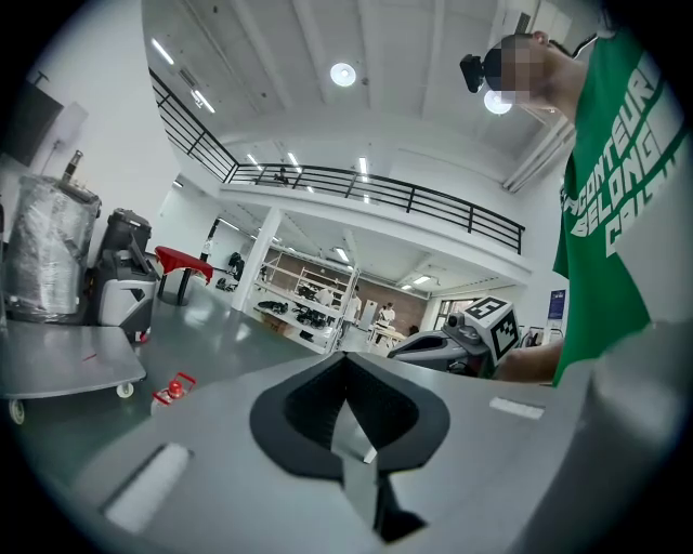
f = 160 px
Input: the depth at pixel column 349, row 130? Answer in a sentence.
Output: Pixel column 349, row 130 sits about 13.1 ft away.
Input: Is pixel column 377, row 149 nearer than 20 ft to the camera or not?
Output: Yep
Input: Find the depth of pixel column 378, row 295. Tell me briefly.
Output: Estimated at 24.5 ft.
Input: Work out how far pixel column 377, row 149 is from pixel column 260, row 264. Tell me briefly.
Output: Approximately 15.6 ft.
Input: Report the point-to-point distance between pixel column 225, row 367 and pixel column 349, row 130. Answer in a sentence.
Output: That's roughly 19.9 ft.
Input: Please tell me the depth of pixel column 323, row 337 as seen from the camera. Answer in a sentence.
Output: I'd estimate 9.3 ft.
Input: What's the camera depth reading for pixel column 402, row 182? Tell me briefly.
Output: Close to 10.1 ft.
Input: distance pixel column 378, row 295 and pixel column 323, row 337
Answer in a sentence.
Output: The distance is about 16.5 ft.
